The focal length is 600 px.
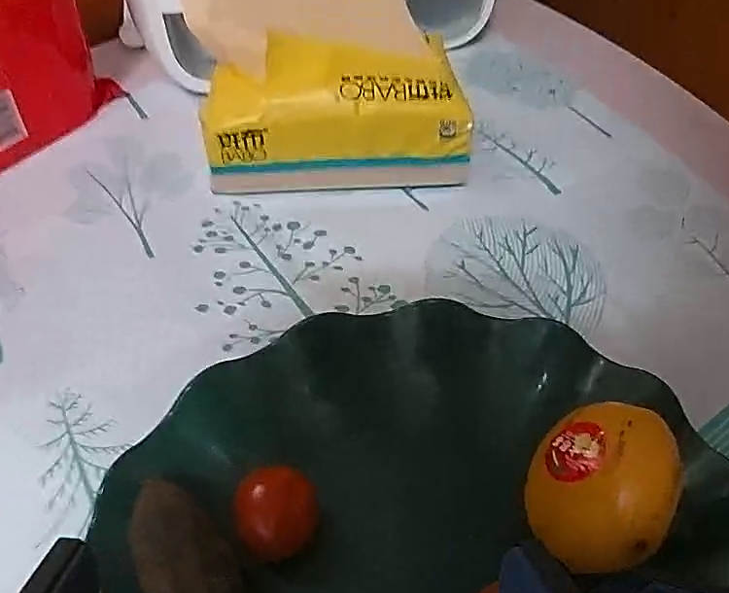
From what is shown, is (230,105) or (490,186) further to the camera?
(490,186)

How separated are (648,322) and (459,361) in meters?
0.108

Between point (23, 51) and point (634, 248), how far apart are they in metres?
0.358

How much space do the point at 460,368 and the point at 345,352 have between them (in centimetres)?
4.3

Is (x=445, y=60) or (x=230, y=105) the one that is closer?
(x=230, y=105)

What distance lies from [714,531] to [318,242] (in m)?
0.212

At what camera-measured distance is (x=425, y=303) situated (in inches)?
8.85

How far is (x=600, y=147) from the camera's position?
0.350 meters

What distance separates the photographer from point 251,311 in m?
0.257

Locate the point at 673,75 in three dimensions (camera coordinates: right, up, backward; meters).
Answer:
(0.964, 0.714, -1.597)

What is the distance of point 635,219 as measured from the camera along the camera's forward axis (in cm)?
30.7

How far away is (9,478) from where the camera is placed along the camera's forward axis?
0.658 ft

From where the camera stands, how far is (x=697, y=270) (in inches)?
11.17

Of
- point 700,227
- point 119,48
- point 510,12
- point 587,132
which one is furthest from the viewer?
point 510,12

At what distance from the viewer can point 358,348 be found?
21.8 cm

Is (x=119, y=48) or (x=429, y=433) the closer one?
(x=429, y=433)

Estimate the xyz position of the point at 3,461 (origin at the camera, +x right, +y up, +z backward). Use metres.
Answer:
(-0.147, -0.064, -0.205)

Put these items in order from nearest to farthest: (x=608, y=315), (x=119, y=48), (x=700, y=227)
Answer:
(x=608, y=315), (x=700, y=227), (x=119, y=48)

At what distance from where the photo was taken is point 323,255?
0.919ft

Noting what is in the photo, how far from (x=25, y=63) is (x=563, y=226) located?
31.9cm

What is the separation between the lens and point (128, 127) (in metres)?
0.360

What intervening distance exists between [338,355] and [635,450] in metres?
0.109

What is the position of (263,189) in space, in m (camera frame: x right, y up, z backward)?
(-0.051, 0.057, -0.306)
